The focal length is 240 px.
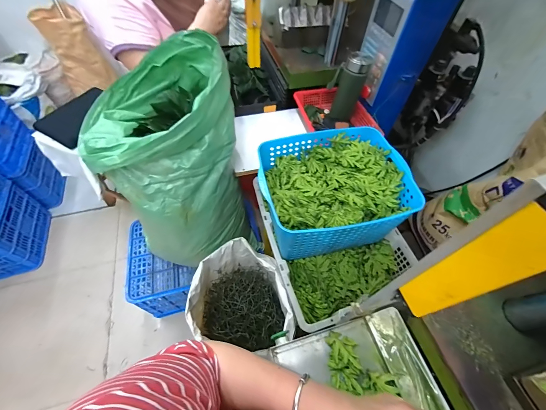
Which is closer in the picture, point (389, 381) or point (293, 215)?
point (389, 381)

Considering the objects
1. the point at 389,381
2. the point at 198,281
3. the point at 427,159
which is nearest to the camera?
the point at 389,381

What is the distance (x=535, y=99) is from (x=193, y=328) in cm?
135.6

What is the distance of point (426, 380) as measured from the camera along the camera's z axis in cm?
38.4

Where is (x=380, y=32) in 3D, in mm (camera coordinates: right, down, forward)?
(336, -537, 746)

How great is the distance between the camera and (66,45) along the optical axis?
1663 millimetres

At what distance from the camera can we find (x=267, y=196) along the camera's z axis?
1.775 feet

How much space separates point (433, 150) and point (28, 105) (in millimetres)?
2486

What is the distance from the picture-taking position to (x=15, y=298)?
4.063 ft

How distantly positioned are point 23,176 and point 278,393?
186.8cm

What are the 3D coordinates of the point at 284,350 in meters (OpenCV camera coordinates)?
(0.021, 0.263, 0.434)

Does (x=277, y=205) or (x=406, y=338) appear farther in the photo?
(x=277, y=205)

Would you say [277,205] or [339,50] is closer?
[277,205]

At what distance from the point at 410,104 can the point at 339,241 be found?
0.840 meters

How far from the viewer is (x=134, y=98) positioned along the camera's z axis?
0.685 m

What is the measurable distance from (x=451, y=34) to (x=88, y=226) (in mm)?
2116

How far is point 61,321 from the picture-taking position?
1202 millimetres

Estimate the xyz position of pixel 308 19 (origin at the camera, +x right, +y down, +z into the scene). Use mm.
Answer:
(139, -727, 943)

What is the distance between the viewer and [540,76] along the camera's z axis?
2.736 ft

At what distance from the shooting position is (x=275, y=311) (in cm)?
92.3

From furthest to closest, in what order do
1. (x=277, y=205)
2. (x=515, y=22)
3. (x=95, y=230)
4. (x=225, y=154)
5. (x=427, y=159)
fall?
(x=95, y=230), (x=427, y=159), (x=515, y=22), (x=225, y=154), (x=277, y=205)

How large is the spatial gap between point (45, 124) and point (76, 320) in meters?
0.940

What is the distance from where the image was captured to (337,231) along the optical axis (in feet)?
1.709
